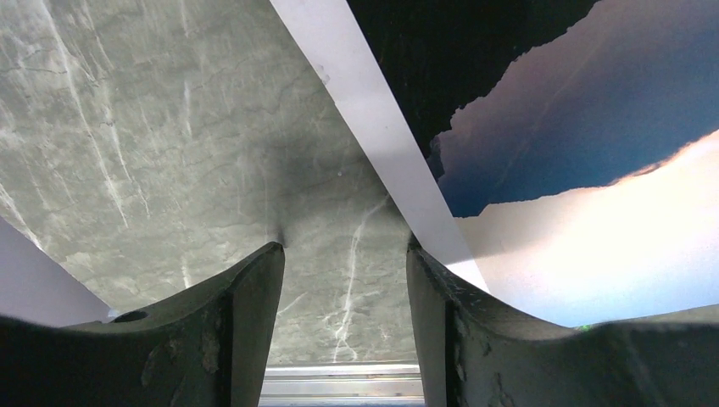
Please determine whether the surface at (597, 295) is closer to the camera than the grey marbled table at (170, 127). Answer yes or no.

No.

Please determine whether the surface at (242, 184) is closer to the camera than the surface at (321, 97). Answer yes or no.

No.

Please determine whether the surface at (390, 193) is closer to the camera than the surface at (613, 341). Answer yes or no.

No.

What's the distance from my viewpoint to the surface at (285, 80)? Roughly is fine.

0.11 m.

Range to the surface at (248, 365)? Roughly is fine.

0.10 m.

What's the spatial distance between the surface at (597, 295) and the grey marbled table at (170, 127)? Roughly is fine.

0.18 m.

